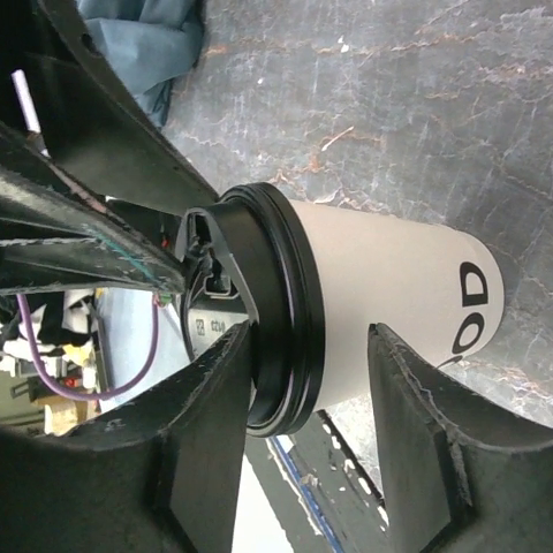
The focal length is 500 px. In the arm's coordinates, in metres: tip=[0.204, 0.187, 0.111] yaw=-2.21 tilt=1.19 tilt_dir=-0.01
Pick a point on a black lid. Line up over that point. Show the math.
Black lid: at (241, 247)
Going straight down, the gripper lands at: (310, 334)
Error right in the picture ≈ -0.010 m
Error up in the picture ≈ 0.026 m
Picture right, in the arm's axes = (cos(yaw), sin(yaw)) = (cos(-2.21), sin(-2.21)) = (-0.597, -0.803)
Picture up, in the arm's axes = (-sin(yaw), cos(yaw)) = (0.803, -0.597)
Move = error right × picture right + error up × picture up = -0.010 × (-0.597, -0.803) + 0.026 × (0.803, -0.597) = (0.027, -0.007) m
Goal = tip + move = (0.204, 0.187) + (0.027, -0.007) = (0.231, 0.180) m
Distance to move = √(0.027² + (-0.007)²) = 0.028 m
Already lined up (within 0.02 m)? 0.028 ≥ 0.02, so no
